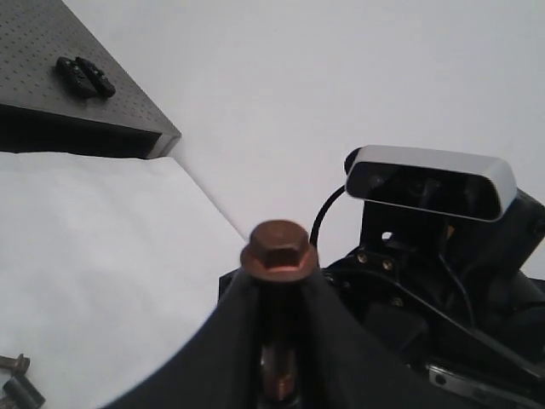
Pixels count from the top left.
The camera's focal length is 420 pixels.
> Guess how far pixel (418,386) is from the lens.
6.4 centimetres
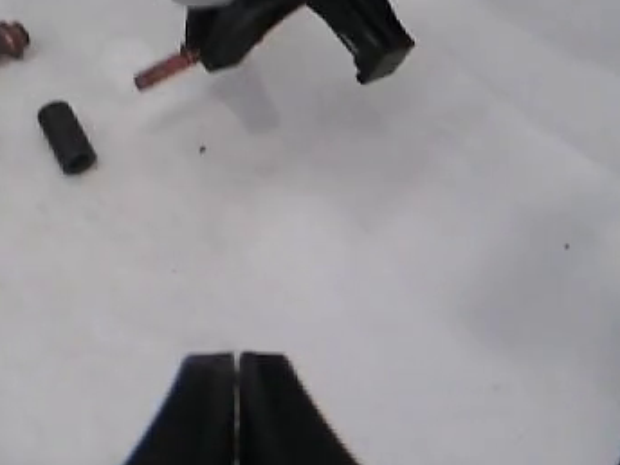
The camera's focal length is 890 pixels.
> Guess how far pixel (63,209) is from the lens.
42.3 centimetres
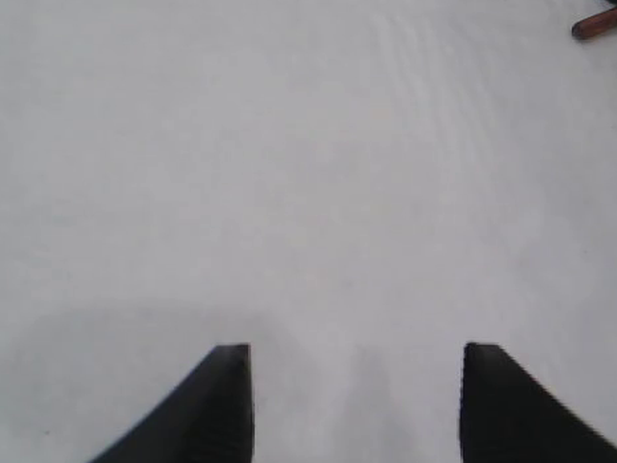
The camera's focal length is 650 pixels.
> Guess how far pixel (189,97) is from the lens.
26.0 centimetres
